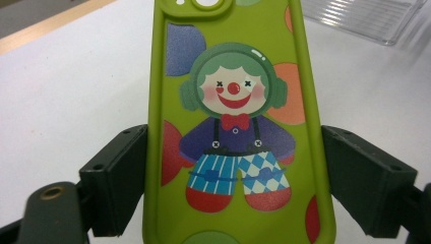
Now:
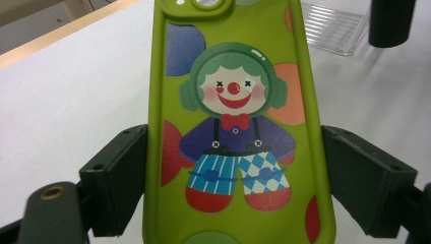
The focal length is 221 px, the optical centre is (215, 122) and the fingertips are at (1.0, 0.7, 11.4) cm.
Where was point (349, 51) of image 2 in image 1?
[391, 40]
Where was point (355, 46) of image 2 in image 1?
[399, 35]
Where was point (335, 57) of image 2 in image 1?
[376, 46]
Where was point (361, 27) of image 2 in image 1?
[408, 16]
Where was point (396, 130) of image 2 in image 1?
out of view
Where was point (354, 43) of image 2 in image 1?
[398, 32]
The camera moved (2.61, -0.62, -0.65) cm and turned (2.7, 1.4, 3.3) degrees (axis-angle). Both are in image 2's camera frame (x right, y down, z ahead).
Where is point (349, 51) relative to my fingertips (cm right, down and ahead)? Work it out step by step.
Same point in image 1: (391, 40)
Lens distortion: small
Corrected for the turn = (391, 40) rotated by (-2.7, -1.4, -3.3) degrees = (375, 44)
Shift in x = 375 - 349 = 26 px
Pixels from centre = 375 - 215 = 160 px
Depth = (focal length · move right - pixels from centre · move ahead) / shift = (221 · 2.61 - 160 · (-0.65)) / 26 = (576.81 - (-104)) / 26 = 680.81 / 26 = 26.2 cm
Right of the camera = (x - centre x) · depth / focal length = (349 - 215) · 26.2 / 221 = 15.9 cm
Down from the camera = (y - centre y) · depth / focal length = (51 - 122) · 26.2 / 221 = -8.4 cm
From the fingertips = (right, down, depth) - fingertips = (15.9, -8.4, 26.2) - (1.0, 0.7, 11.4) = (14.9, -9.1, 14.8) cm
Would the fingertips close on that exact spot? no
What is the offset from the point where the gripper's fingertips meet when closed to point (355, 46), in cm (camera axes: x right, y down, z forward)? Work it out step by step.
Same point in image 1: (399, 35)
Lens distortion: small
Corrected for the turn = (399, 35) rotated by (-2.7, -1.4, -3.3) degrees = (382, 39)
Shift in x = 382 - 355 = 27 px
Pixels from centre = 382 - 215 = 167 px
Depth = (focal length · move right - pixels from centre · move ahead) / shift = (221 · 2.61 - 167 · (-0.65)) / 27 = (576.81 - (-108.55)) / 27 = 685.36 / 27 = 25.4 cm
Right of the camera = (x - centre x) · depth / focal length = (355 - 215) · 25.4 / 221 = 16.1 cm
Down from the camera = (y - centre y) · depth / focal length = (46 - 122) · 25.4 / 221 = -8.7 cm
From the fingertips = (right, down, depth) - fingertips = (16.1, -8.7, 25.4) - (1.0, 0.7, 11.4) = (15.1, -9.4, 14.0) cm
Would the fingertips close on that exact spot? no
